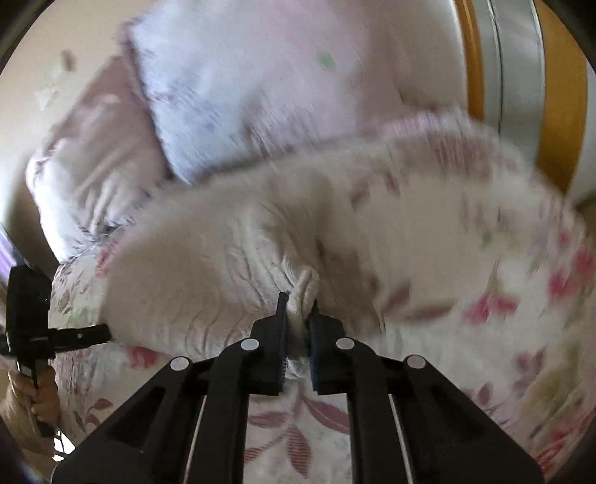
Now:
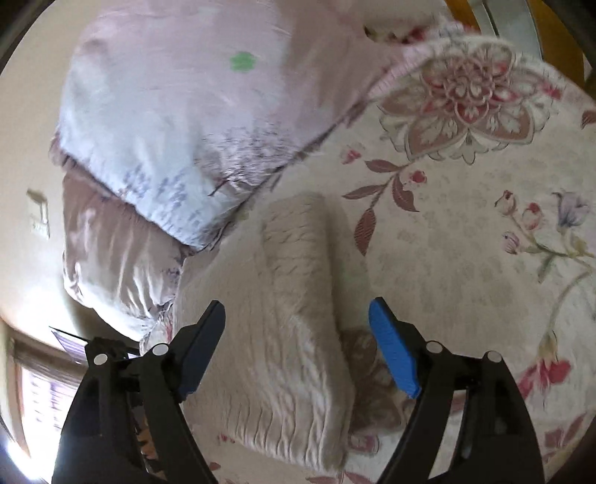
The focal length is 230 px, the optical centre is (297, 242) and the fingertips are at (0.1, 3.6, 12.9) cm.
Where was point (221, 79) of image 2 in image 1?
[305, 61]
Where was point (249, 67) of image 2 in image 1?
[326, 66]
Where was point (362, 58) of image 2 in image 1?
[391, 102]
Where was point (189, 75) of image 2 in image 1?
[286, 44]
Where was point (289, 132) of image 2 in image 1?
[322, 123]
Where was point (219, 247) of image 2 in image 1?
[209, 186]
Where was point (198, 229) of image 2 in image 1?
[197, 161]
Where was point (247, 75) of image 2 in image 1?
[322, 70]
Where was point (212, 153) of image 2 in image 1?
[257, 104]
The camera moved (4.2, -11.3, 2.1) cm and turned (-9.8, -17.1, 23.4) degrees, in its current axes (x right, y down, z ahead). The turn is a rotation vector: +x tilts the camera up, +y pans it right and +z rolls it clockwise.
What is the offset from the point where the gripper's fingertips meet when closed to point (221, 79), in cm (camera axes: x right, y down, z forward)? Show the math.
In image 1: (305, 61)
Lens distortion: too large to triangulate
Depth by eye ≈ 17.2 cm
Right of the camera ≈ -7.3 cm
Down from the camera ≈ -15.8 cm
Offset = (right, down, depth) − fingertips = (-7.3, -15.8, 17.2) − (0.1, 3.6, 12.9) = (-7.4, -19.4, 4.3) cm
If I closed now, would that point be between the fingertips? no
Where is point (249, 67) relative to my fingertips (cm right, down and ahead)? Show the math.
In image 1: (326, 66)
Lens distortion: too large to triangulate
Depth by eye ≈ 16.6 cm
Right of the camera ≈ -4.5 cm
Down from the camera ≈ -16.4 cm
Offset = (right, down, depth) − fingertips = (-4.5, -16.4, 16.6) − (0.1, 3.6, 12.9) = (-4.6, -20.0, 3.7) cm
If I closed now, would that point be between the fingertips? no
